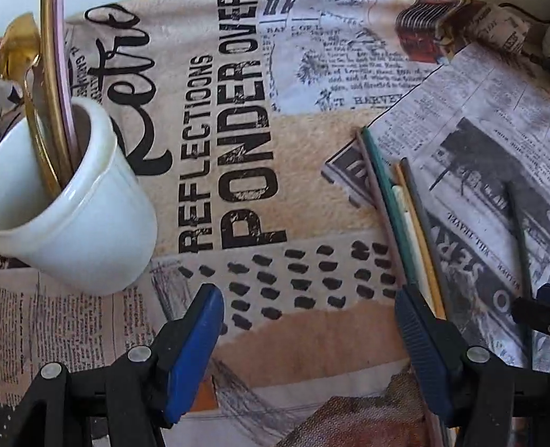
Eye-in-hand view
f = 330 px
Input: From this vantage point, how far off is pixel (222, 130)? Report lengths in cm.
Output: 24.7 cm.
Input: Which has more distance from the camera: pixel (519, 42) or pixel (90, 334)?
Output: It would be pixel (519, 42).
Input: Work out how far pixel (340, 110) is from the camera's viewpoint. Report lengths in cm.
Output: Somewhere near 25.2 cm.
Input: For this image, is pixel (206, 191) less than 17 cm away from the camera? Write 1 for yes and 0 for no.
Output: 0
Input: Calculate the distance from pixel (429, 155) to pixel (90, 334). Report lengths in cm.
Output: That's roughly 27.6 cm.
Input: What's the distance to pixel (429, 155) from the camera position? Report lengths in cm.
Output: Roughly 22.9 cm from the viewpoint.
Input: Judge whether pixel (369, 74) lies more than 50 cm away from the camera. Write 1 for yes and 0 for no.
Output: 0
